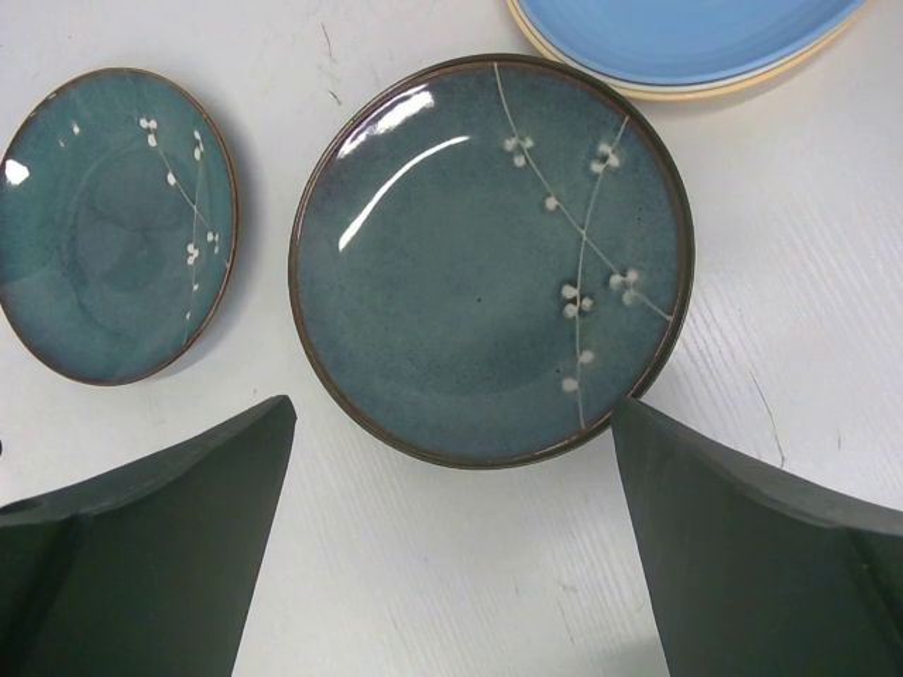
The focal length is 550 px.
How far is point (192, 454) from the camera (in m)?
0.10
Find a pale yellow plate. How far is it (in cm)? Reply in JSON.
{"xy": [734, 83], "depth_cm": 26.4}
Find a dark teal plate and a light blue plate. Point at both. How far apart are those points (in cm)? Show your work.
Dark teal plate: at (486, 253), depth ≈ 31.0 cm
Light blue plate: at (693, 27), depth ≈ 27.9 cm
Offset across the image ≈ 15.2 cm
Depth offset = 31.0 − 27.9 = 3.1 cm
Straight-line distance = √(offset across the image² + depth offset²) = √(15.2² + 3.1²) = 15.5 cm
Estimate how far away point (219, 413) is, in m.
0.38
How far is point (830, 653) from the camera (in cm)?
6.6
